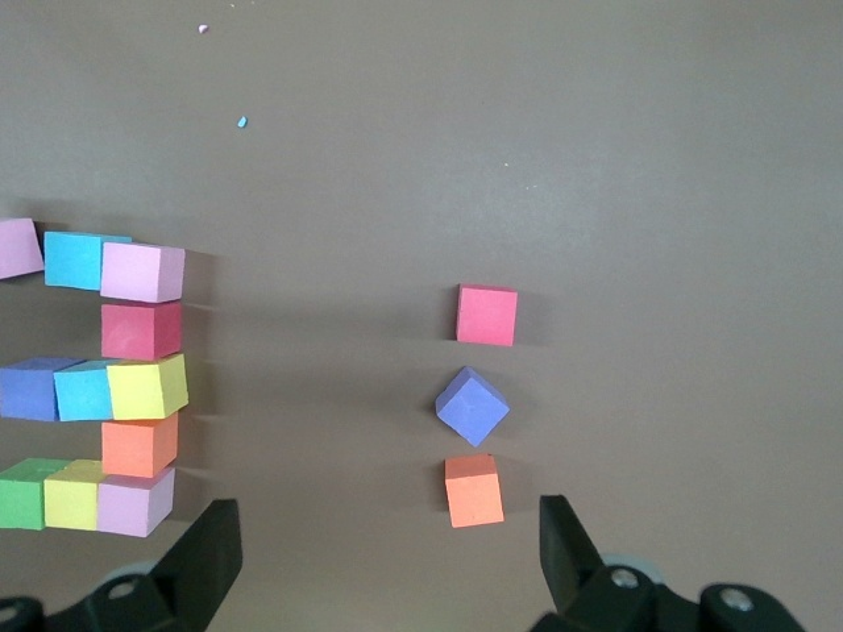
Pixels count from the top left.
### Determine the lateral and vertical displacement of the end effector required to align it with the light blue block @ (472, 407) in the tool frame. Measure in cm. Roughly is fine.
right 7; down 8

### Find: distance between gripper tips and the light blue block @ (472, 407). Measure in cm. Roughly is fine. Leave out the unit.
40

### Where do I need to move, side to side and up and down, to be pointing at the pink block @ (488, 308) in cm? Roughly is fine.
right 8; up 3

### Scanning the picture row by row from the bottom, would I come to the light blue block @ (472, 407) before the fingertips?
no

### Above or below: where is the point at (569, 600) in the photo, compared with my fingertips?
below

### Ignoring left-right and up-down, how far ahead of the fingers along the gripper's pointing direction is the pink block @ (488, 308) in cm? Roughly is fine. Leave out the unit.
39

